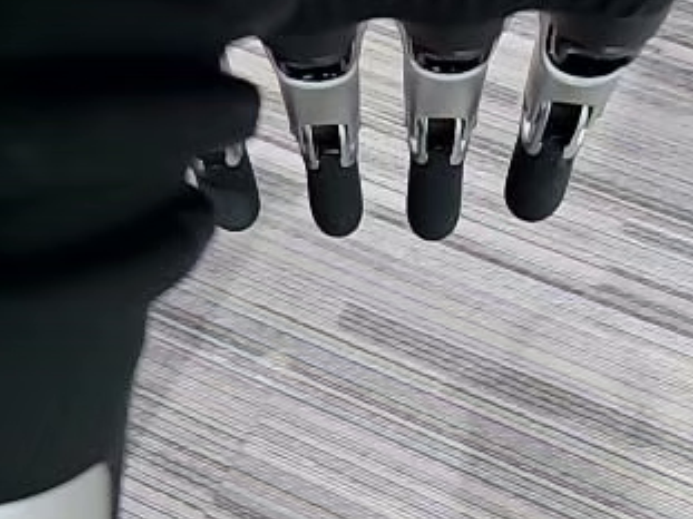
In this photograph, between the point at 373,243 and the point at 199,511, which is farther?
the point at 373,243

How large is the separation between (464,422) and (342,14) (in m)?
0.570

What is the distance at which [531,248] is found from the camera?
70.6 cm

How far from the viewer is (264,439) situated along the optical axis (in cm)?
61.7

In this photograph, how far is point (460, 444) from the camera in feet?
2.000

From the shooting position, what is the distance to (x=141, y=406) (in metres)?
0.637

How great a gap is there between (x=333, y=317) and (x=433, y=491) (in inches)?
7.55

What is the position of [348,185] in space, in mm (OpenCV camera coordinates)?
(1, -19, 194)

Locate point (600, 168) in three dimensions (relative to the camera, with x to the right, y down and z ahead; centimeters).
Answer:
(26.5, -9.3, 75.2)

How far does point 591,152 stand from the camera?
2.497ft

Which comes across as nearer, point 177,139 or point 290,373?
point 177,139

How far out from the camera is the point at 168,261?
0.236ft

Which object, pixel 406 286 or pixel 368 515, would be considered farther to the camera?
pixel 406 286

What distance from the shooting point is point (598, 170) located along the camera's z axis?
2.456 feet

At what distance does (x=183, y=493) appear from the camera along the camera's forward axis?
59.6 centimetres

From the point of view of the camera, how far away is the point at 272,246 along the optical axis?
714 millimetres

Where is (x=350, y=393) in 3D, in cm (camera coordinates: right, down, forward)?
(0.4, 12.3, 63.6)

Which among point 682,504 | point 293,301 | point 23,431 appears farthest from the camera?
point 293,301

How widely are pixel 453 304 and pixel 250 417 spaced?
222mm

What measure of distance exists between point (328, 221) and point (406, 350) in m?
0.463

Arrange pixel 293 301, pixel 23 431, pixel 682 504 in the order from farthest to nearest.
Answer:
pixel 293 301 > pixel 682 504 > pixel 23 431

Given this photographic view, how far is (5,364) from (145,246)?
0.054ft

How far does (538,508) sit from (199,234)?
578mm
